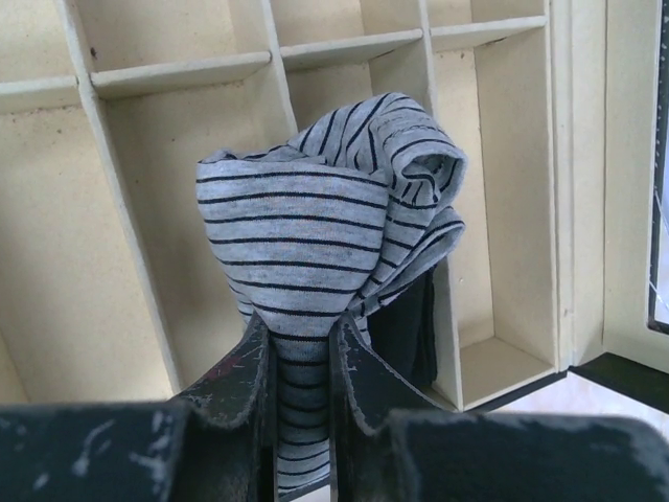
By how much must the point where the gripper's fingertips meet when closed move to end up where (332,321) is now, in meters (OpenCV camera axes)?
(0.008, -0.003, -0.030)

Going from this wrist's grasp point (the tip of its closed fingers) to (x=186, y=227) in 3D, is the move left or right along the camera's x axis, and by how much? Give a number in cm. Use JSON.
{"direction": "left", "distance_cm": 5.3}

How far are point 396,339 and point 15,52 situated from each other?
0.557 ft

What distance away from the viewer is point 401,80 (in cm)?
18.1

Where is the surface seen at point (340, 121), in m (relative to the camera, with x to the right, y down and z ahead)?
(0.002, -0.037, 0.130)

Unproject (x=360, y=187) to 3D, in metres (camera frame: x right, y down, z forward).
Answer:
(0.006, -0.016, 0.113)

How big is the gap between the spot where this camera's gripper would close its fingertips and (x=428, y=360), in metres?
0.07

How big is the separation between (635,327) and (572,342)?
2.9 cm

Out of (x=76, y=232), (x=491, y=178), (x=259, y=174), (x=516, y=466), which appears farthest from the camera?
(x=491, y=178)

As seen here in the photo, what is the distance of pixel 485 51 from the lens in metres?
0.21

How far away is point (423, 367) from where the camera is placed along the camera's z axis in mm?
194

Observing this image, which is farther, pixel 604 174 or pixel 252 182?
pixel 604 174

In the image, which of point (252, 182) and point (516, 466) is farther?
point (252, 182)

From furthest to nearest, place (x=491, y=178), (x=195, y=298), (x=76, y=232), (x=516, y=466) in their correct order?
(x=491, y=178), (x=195, y=298), (x=76, y=232), (x=516, y=466)

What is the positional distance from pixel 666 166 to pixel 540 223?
5.5 cm

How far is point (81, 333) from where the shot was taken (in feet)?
0.59

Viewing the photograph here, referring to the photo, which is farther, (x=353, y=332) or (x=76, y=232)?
(x=76, y=232)

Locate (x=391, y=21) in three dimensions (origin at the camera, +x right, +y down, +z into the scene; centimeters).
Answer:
(2.2, -8.9, 17.5)

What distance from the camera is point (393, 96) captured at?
135 mm

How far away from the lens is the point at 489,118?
22.2 centimetres

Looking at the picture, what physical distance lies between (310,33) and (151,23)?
63 mm

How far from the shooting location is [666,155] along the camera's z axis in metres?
0.20

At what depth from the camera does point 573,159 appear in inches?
7.90

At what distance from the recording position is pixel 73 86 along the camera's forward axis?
12.5cm

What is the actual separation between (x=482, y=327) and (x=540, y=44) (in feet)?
0.48

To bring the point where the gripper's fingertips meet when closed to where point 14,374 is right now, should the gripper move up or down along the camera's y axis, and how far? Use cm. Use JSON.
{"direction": "down", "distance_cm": 2.6}
